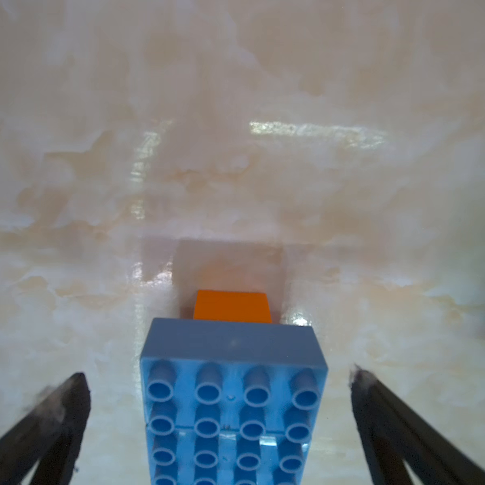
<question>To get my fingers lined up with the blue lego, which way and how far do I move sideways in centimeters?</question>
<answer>Right by 0.5 centimetres</answer>
